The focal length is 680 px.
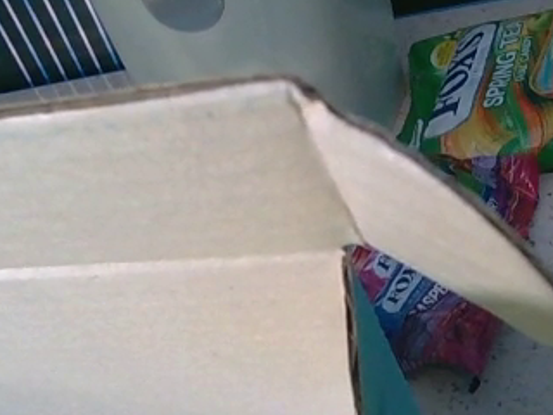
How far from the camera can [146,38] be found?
33.2 centimetres

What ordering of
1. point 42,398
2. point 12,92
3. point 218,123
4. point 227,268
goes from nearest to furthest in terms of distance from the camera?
1. point 218,123
2. point 227,268
3. point 42,398
4. point 12,92

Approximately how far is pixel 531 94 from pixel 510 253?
274mm

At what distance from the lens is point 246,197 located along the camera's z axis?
0.222ft

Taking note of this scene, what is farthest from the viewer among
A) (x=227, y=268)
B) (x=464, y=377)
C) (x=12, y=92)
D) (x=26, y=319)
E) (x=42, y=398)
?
(x=12, y=92)

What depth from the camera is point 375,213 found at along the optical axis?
0.064 m

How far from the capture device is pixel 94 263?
85mm

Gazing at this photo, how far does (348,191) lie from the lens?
63 millimetres

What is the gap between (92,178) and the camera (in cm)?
7.0

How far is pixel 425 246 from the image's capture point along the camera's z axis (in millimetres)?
67

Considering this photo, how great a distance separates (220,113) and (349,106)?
28.6 cm

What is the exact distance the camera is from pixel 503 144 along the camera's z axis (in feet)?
1.001

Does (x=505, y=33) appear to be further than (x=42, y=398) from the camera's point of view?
Yes

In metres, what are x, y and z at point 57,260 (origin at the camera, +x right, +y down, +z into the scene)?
(-0.026, 0.006, 0.086)

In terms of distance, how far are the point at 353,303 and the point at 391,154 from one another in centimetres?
2.7

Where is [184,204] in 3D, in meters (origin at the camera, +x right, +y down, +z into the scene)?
(-0.009, 0.000, 0.071)

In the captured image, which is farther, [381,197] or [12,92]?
[12,92]

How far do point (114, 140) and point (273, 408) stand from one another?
0.222 feet

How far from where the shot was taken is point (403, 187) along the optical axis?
0.194 ft

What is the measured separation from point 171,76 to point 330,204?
288mm

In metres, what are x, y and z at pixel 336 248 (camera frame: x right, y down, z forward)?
(0.007, 0.004, 0.073)

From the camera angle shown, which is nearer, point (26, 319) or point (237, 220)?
point (237, 220)

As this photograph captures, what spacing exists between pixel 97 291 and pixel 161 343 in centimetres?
1.5
